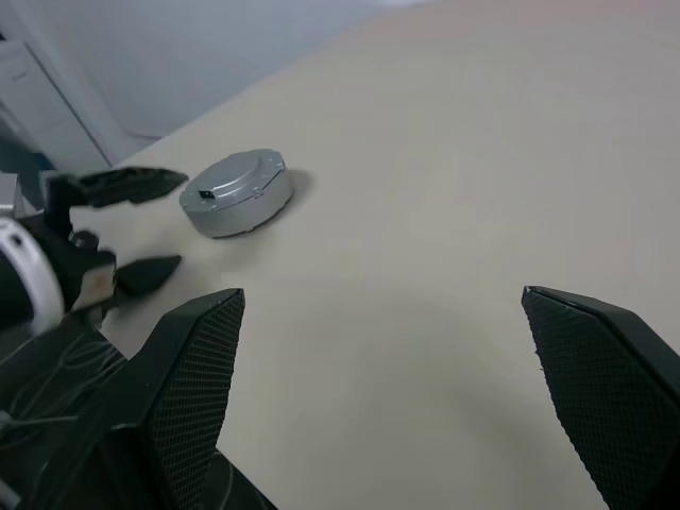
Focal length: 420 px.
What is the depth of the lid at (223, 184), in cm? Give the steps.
Real span ~ 9.1 cm
Endpoints: (182, 205), (281, 156)
Apparent span = sqrt((281 - 182)**2 + (205 - 156)**2) = 110 px
Distance from the camera = focal length * real span / apparent span = 420 * 9.1 / 110 = 34.7 cm
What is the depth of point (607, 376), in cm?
7.0
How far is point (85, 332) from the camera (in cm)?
28.2
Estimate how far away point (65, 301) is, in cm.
24.5
